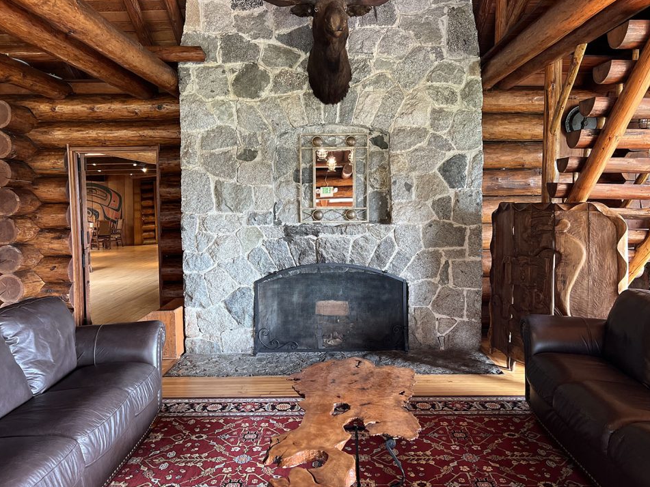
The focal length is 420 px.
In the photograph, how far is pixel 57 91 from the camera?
14.8 ft

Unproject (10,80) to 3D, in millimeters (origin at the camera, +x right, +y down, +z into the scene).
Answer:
(-2998, -1561, 4027)

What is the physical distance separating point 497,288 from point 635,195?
1.34m

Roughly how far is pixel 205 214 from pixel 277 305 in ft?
3.67

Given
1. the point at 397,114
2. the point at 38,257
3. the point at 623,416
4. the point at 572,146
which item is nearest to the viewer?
the point at 623,416

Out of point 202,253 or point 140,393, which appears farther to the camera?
point 202,253

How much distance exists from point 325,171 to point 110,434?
2.79 m

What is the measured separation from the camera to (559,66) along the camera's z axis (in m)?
3.50

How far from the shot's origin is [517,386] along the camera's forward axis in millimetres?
3278

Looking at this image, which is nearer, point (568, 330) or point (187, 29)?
point (568, 330)

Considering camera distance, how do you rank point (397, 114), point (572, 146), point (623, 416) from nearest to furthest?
point (623, 416), point (572, 146), point (397, 114)

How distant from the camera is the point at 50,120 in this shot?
4.79 meters

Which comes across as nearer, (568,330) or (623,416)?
(623,416)

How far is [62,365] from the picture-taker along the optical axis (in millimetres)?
2506

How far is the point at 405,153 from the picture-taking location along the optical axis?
3.92 m

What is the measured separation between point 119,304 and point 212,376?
357cm

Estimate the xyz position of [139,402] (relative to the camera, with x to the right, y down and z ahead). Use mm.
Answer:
(-1038, 892, 2380)

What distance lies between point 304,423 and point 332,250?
2.27m

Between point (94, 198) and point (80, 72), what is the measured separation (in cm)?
1244

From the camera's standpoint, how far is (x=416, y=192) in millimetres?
3941

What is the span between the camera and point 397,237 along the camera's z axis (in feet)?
13.0

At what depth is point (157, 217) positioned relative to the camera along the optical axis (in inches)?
192

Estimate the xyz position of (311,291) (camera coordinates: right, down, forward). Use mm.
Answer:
(-131, 464, 4074)
